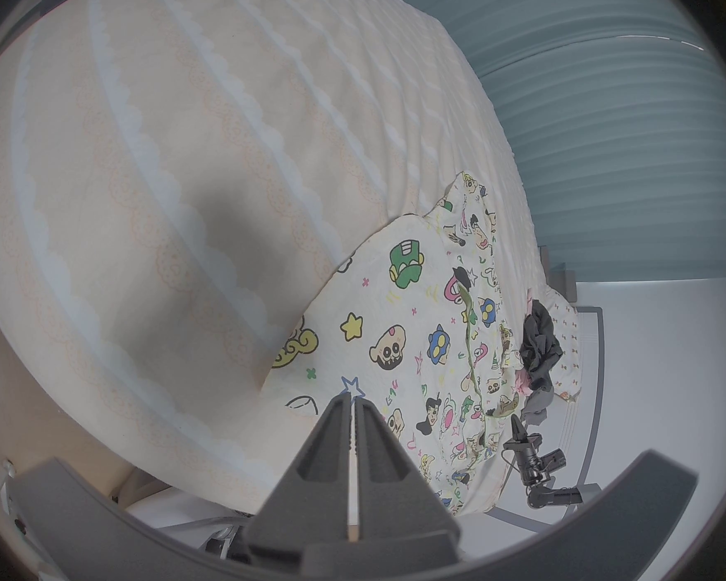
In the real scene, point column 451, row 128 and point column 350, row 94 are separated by 0.249m, point to point.
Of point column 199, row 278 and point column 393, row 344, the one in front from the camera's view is point column 199, row 278.
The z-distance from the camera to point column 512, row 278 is 0.533m.
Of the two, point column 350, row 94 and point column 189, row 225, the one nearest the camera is point column 189, row 225.
